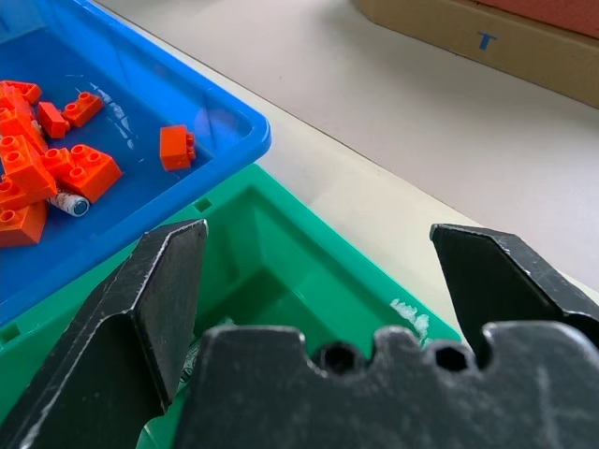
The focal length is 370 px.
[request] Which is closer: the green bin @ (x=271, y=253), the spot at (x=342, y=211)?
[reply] The green bin @ (x=271, y=253).
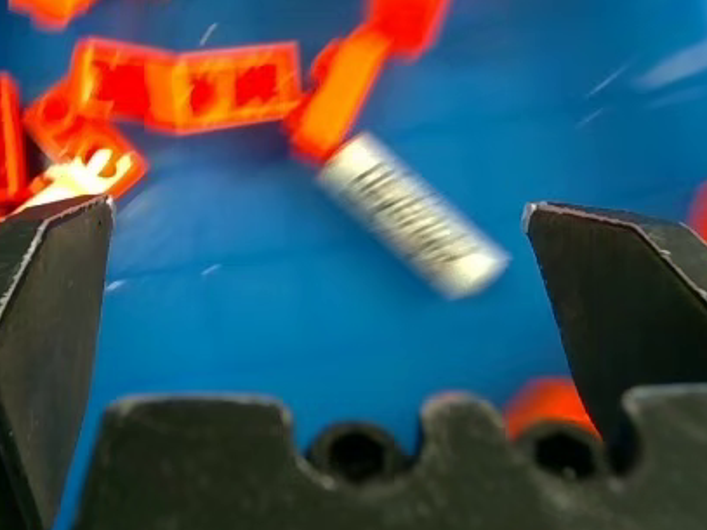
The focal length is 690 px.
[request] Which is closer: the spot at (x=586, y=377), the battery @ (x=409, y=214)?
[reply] The spot at (x=586, y=377).
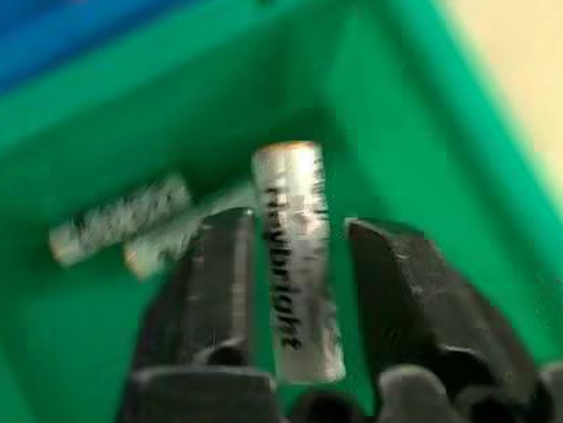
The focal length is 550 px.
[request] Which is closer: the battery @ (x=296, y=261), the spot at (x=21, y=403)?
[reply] The battery @ (x=296, y=261).
